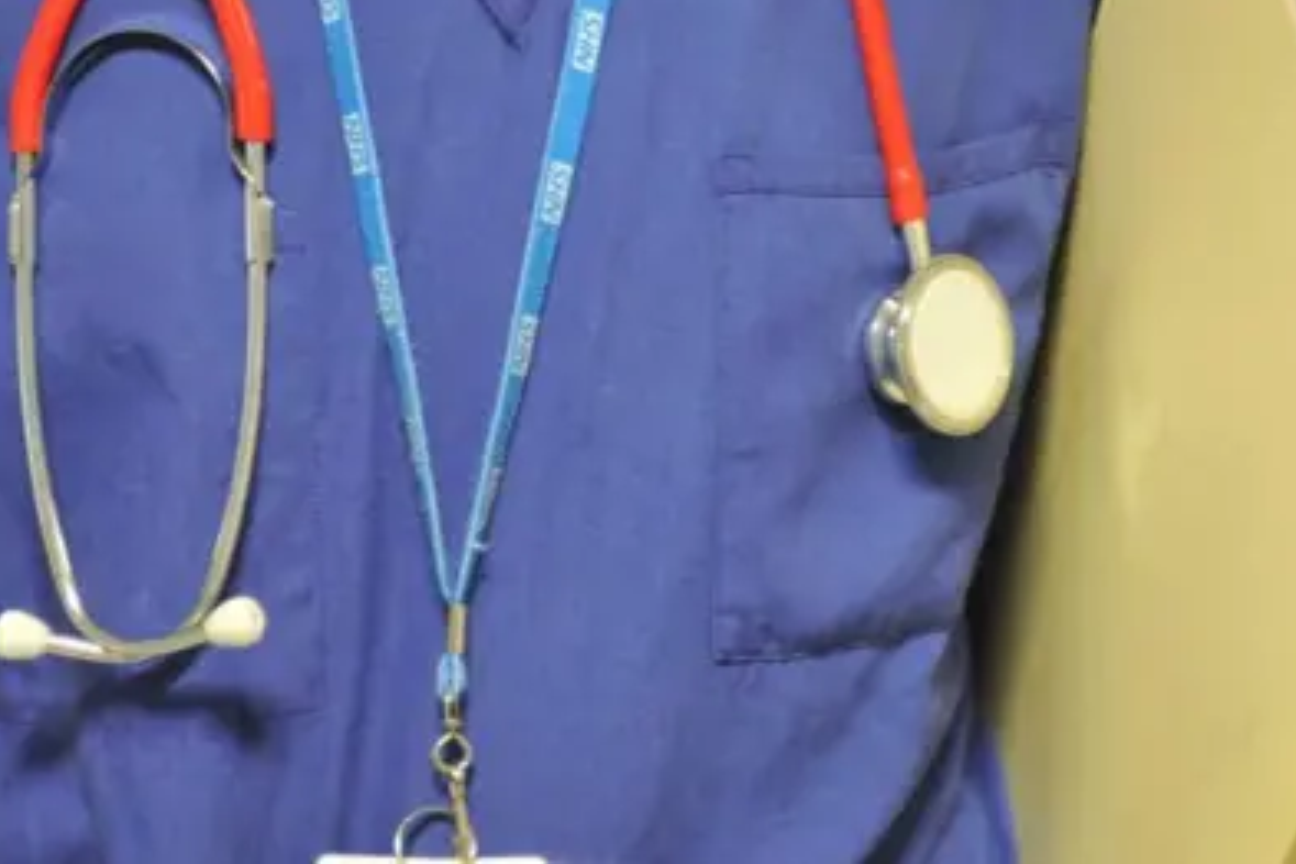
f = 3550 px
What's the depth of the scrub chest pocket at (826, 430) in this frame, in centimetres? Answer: It's 92.3 cm away.
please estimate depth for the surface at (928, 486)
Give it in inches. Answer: 36.9 in.
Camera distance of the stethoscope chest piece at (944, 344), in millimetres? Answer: Somewhere near 912 mm.
